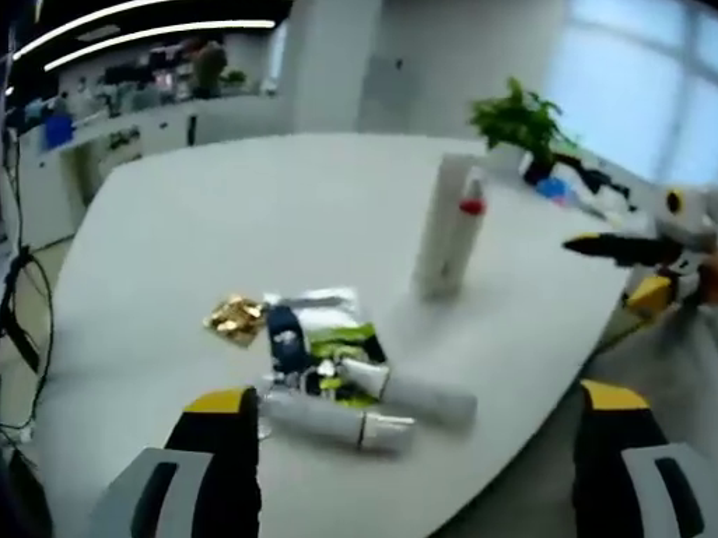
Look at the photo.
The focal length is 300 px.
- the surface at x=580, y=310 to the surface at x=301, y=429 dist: 435 mm
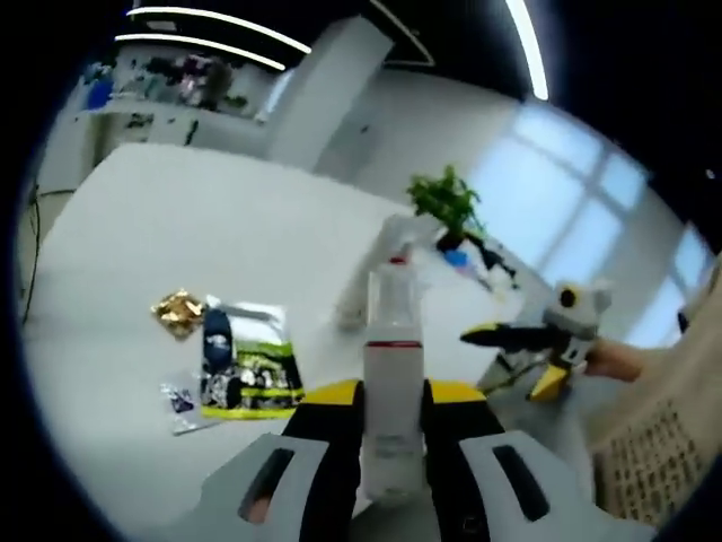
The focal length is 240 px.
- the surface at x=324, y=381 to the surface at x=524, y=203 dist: 2348 mm
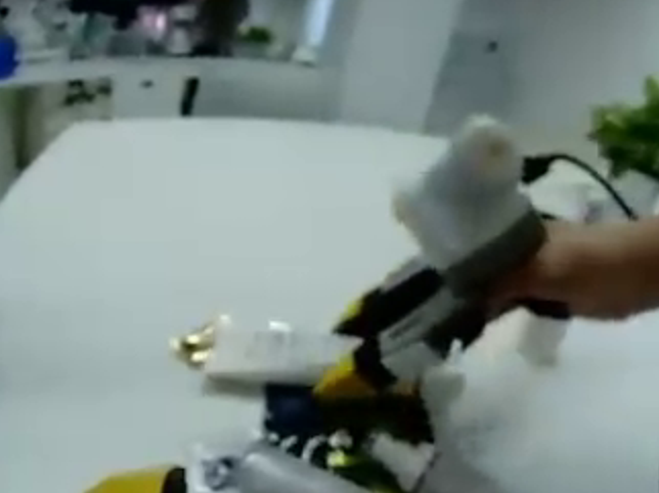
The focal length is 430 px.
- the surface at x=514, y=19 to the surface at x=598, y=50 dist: 825 mm
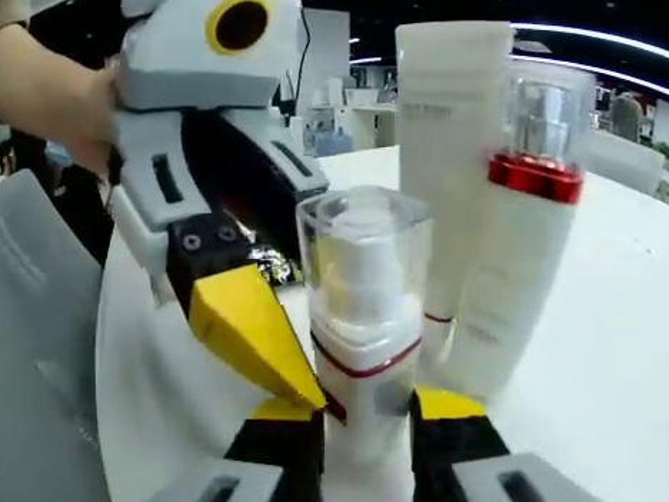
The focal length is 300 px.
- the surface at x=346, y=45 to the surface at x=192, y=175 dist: 5161 mm
